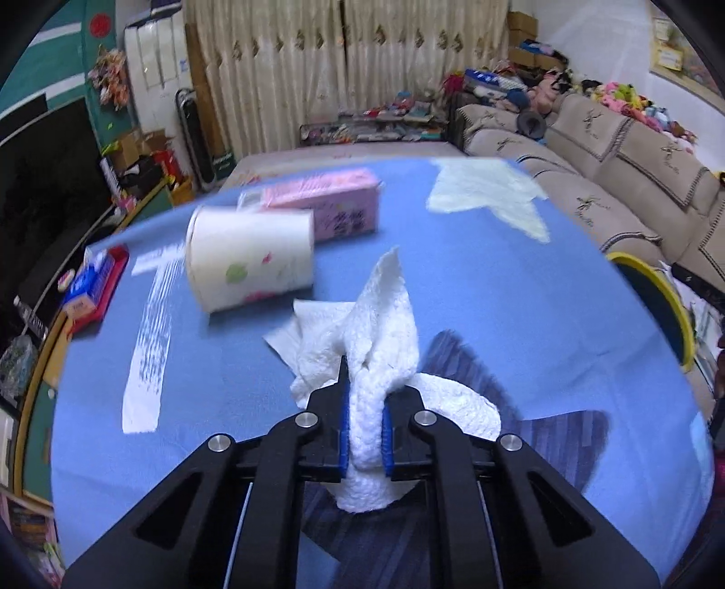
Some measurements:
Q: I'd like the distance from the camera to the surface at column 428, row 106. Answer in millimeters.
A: 2045
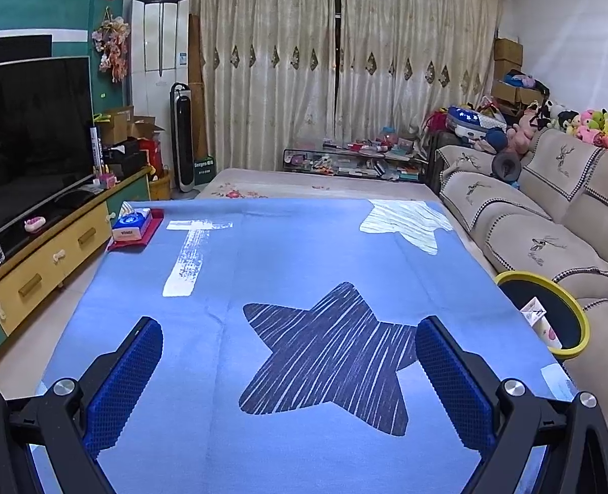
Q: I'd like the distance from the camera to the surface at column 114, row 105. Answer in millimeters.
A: 2048
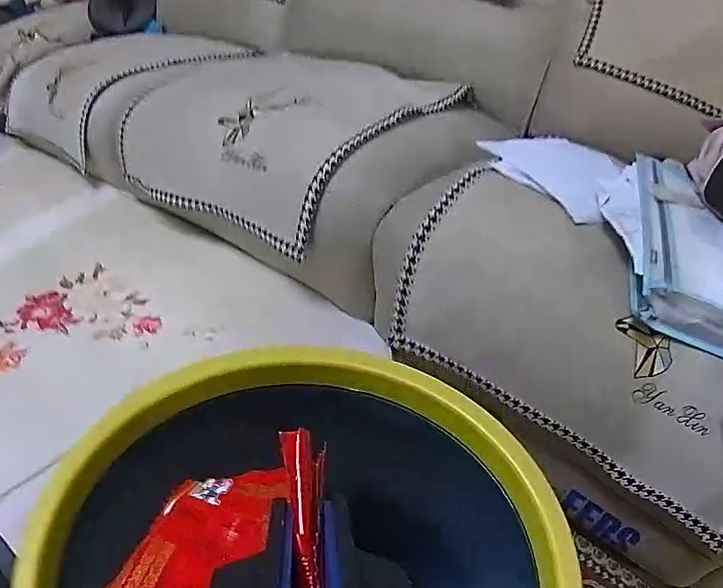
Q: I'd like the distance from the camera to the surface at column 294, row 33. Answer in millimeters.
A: 1387
